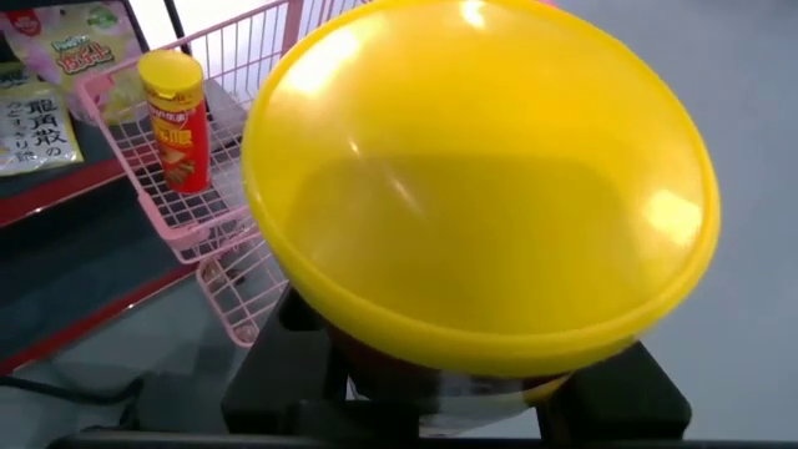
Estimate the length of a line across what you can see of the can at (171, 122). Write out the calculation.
Actual span ≈ 7.0 cm
Edges: (152, 127), (205, 114)
Span in pixels = √((205 − 152)² + (127 − 114)²) = 55 px
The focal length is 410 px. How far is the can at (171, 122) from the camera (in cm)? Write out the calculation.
Distance from the camera = focal length × actual span ÷ span in pixels = 410 × 7.0 ÷ 55 = 52.2 cm
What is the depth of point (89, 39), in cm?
66.6
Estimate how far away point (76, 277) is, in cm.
100.1
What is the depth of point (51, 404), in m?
0.983
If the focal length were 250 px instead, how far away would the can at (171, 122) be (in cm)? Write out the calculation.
Distance from the camera = focal length × actual span ÷ span in pixels = 250 × 7.0 ÷ 55 = 31.8 cm
